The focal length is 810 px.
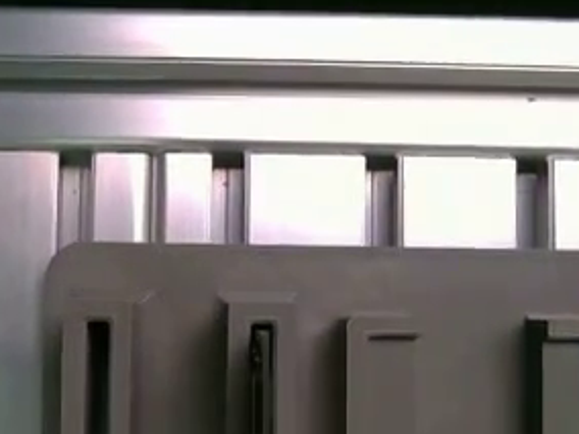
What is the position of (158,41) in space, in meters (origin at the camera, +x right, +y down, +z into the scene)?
(-0.034, -0.045, 0.209)

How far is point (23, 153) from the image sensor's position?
0.667ft

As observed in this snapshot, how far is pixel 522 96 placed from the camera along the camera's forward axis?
221 mm

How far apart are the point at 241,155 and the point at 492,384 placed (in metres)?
0.085

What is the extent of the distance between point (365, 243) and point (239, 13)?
0.224 feet

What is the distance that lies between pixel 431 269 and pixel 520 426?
4.5 centimetres

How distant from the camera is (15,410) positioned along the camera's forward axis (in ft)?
0.635

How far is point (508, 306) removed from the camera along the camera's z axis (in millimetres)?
206

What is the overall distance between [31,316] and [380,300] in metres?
0.087

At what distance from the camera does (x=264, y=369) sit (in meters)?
0.175

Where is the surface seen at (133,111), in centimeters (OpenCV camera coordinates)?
(-4.0, -2.7, 20.8)

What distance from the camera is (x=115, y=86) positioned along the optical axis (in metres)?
0.208

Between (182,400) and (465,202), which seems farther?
(465,202)

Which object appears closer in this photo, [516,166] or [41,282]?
[41,282]

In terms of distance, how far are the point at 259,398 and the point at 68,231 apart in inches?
2.70

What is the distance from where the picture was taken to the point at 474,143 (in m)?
0.217

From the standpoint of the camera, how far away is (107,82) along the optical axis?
209 mm

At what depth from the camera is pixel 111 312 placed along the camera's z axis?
0.173 m

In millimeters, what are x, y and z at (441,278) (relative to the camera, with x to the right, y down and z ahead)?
(37, 16, 205)

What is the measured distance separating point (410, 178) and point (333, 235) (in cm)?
2.5
